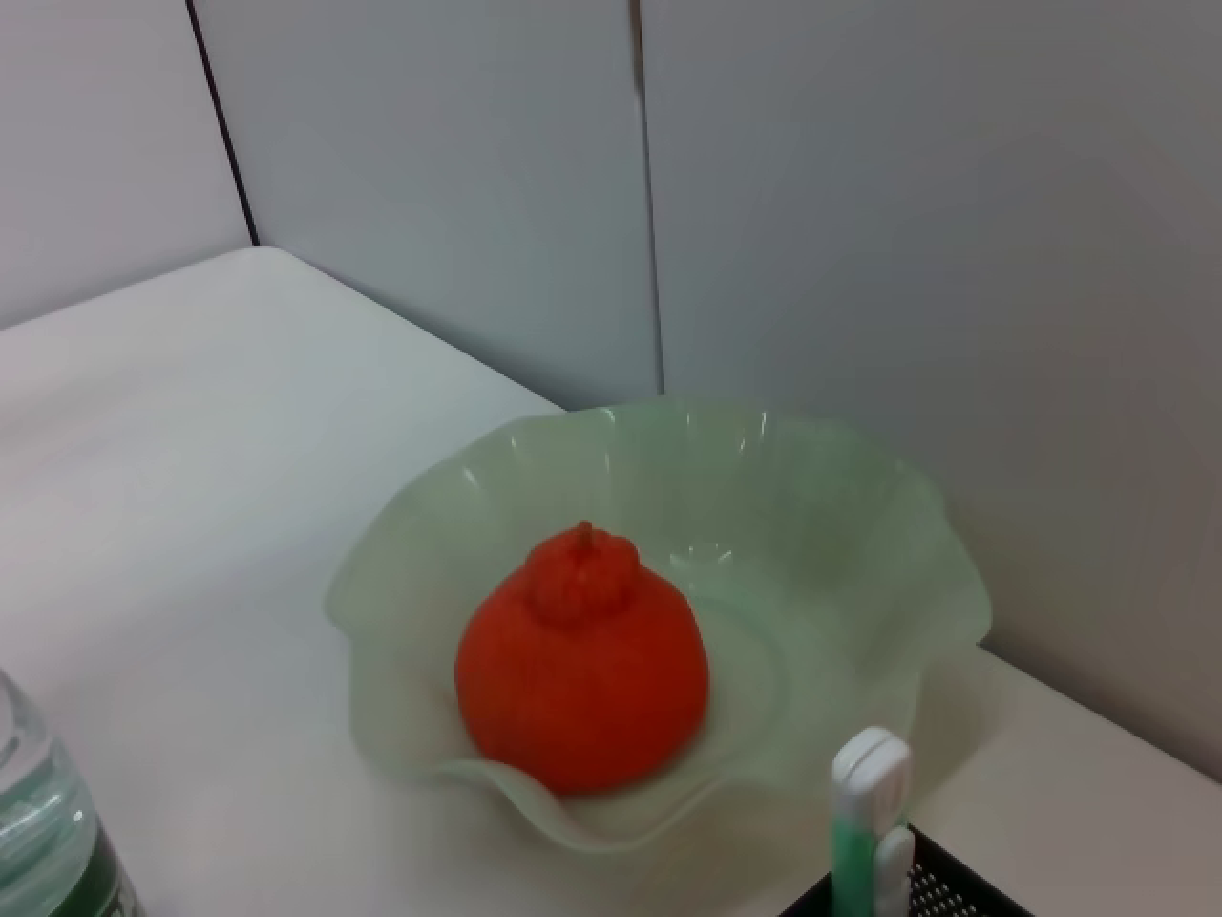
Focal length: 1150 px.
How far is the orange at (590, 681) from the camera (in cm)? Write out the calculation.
Real span ≈ 7.9 cm
Edges: (496, 587), (671, 762)
Apparent span = sqrt((671 - 496)^2 + (762 - 587)^2) = 247 px
Distance from the camera = focal length * real span / apparent span = 1150 * 7.9 / 247 = 36.8 cm
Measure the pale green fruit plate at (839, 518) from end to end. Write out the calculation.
Real span ≈ 20.6 cm
Edges: (351, 694), (955, 537)
Apparent span = sqrt((955 - 351)^2 + (694 - 537)^2) = 624 px
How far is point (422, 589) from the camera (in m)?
0.42
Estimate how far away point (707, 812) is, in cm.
36.7
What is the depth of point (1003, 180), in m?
0.36
